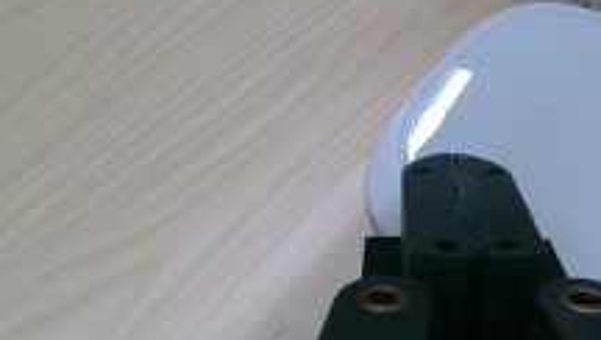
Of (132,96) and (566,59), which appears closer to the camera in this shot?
(566,59)

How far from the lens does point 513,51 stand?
0.131m

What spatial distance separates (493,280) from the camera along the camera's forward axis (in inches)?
3.03

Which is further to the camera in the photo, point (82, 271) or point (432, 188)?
point (82, 271)

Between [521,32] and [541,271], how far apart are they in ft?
0.252

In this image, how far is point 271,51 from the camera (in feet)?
1.052

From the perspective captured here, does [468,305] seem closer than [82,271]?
Yes

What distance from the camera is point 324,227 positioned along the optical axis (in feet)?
0.828

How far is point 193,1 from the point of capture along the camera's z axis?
0.351 metres

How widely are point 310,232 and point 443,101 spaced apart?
0.137m

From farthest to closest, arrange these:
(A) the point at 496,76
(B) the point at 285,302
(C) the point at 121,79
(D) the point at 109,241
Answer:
(C) the point at 121,79 > (D) the point at 109,241 > (B) the point at 285,302 > (A) the point at 496,76

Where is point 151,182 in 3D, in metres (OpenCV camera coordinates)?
(-0.062, 0.006, 0.277)

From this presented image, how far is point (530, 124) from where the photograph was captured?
0.116 meters

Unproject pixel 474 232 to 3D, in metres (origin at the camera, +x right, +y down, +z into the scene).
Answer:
(0.025, 0.009, 0.084)

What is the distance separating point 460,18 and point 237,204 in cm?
16.0

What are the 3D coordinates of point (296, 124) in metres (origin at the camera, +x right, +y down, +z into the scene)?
(-0.001, -0.021, 0.289)

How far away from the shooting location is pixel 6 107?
315 millimetres

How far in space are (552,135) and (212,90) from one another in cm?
21.6

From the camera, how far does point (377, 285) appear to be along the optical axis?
0.077 meters

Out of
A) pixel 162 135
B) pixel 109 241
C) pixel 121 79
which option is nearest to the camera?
pixel 109 241

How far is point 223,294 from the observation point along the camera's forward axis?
24.0 centimetres

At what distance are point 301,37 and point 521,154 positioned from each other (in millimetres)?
228
